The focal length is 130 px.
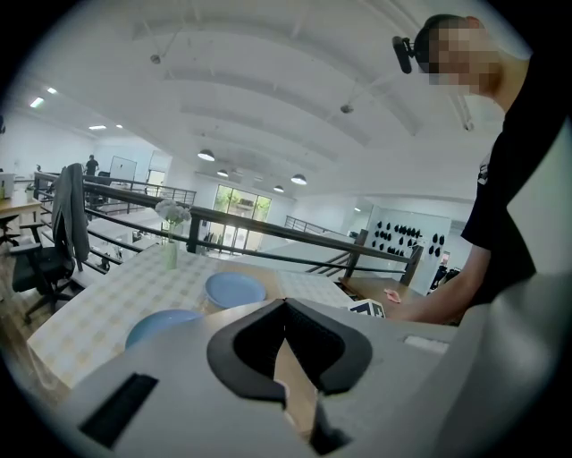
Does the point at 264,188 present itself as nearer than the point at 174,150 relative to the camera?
No

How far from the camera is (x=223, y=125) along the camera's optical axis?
11.224 ft

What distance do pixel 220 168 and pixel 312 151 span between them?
162.96 inches

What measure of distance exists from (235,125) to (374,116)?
3768mm

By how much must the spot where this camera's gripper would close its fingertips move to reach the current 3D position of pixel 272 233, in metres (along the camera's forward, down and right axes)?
(0.829, -0.035, -0.100)

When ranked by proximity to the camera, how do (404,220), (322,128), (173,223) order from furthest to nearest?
(404,220)
(322,128)
(173,223)

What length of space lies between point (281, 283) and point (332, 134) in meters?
3.966

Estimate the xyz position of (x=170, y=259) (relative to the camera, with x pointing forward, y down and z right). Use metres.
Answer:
(0.491, 0.132, -0.514)

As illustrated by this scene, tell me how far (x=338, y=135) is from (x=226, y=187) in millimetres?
5098

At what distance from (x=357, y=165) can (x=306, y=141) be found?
5.714 ft

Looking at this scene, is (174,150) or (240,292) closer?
(240,292)

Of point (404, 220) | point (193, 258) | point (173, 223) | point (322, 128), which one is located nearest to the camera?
point (173, 223)

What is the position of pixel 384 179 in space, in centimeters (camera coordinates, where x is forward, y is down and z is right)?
(295.8, -134.3, 261.3)

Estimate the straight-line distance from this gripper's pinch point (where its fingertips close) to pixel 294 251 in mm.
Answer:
2558

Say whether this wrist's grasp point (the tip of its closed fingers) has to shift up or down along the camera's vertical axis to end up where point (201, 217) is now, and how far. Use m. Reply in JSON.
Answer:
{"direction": "up", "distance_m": 0.135}

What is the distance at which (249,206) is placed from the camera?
19.955 feet

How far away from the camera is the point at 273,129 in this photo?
3440 millimetres

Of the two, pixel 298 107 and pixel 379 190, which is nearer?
pixel 298 107

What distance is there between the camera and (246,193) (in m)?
6.032

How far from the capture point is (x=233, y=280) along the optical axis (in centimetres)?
58.7

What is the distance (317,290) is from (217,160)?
22.173 ft

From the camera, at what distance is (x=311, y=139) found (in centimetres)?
353.0

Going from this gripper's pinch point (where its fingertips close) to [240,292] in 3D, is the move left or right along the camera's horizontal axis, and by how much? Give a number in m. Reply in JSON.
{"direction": "left", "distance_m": 0.199}

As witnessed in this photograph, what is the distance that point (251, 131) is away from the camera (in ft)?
11.904

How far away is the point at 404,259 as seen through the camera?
158.3 centimetres

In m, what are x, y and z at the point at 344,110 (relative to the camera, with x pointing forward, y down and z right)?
(1.557, -1.830, 0.903)

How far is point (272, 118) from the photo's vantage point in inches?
119.47
